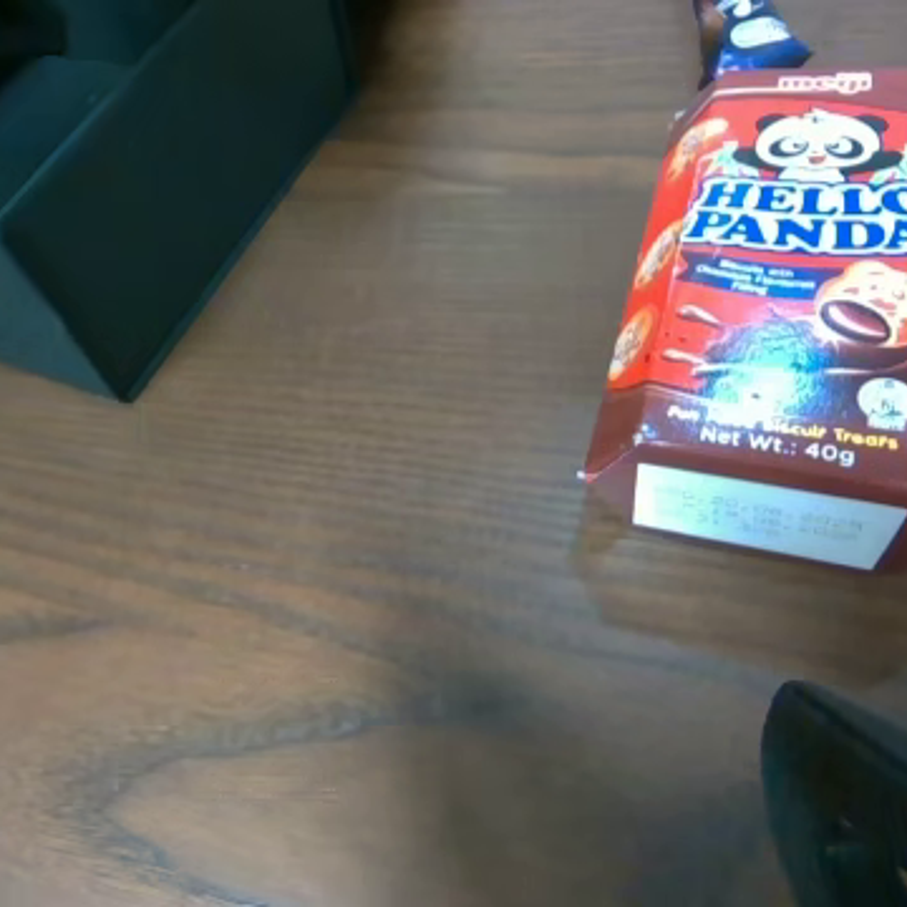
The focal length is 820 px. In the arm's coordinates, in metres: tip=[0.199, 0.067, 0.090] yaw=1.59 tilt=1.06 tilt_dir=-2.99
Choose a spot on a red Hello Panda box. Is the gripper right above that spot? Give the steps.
Red Hello Panda box: pixel (777, 424)
Where the gripper would land: (457, 879)
Error right in the image ≈ 0.080 m
Error up in the image ≈ 0.080 m
Image right, in the arm's axes = (cos(yaw), sin(yaw)) = (cos(1.59), sin(1.59)) = (-0.019, 1.000)
Image up, in the arm's axes = (-sin(yaw), cos(yaw)) = (-1.000, -0.019)
Move = error right × image right + error up × image up = 0.080 × (-0.019, 1.000) + 0.080 × (-1.000, -0.019) = (-0.082, 0.078) m
New position = tip + move = (0.199, 0.067) + (-0.082, 0.078) = (0.117, 0.145) m
Length of the move = √((-0.082)² + 0.078²) = 0.113 m
Lined up (within 0.02 m)? 0.113 ≥ 0.02, so no
